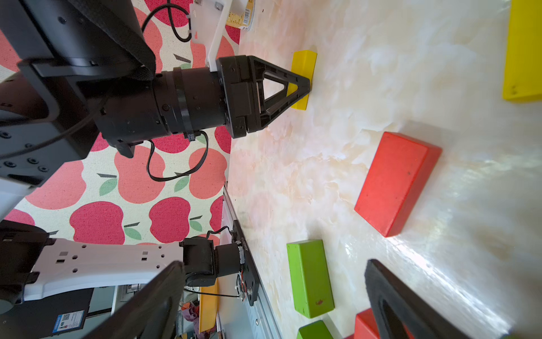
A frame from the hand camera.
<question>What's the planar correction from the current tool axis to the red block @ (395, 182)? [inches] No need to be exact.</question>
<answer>3 inches right, 1 inch up.</answer>
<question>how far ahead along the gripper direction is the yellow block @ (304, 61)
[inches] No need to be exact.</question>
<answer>7 inches.</answer>
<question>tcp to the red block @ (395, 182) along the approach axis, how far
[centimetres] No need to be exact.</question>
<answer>4 centimetres.</answer>
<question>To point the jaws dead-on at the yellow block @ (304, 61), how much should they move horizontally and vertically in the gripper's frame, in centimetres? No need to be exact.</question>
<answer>3 centimetres right, 9 centimetres up.</answer>
